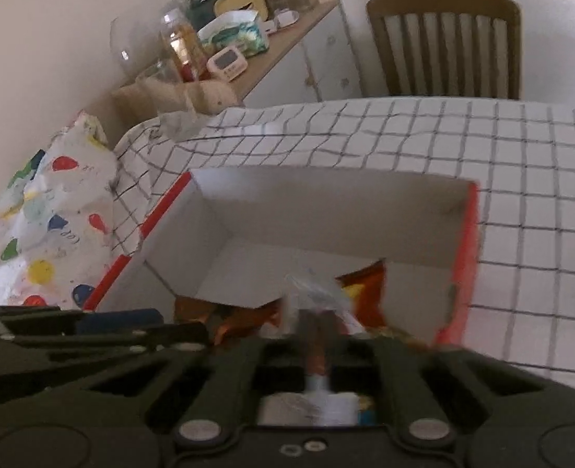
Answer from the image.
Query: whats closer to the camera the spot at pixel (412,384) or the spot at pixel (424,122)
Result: spot at pixel (412,384)
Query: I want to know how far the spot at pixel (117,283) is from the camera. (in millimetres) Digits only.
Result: 311
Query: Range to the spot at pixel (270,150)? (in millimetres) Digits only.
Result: 537
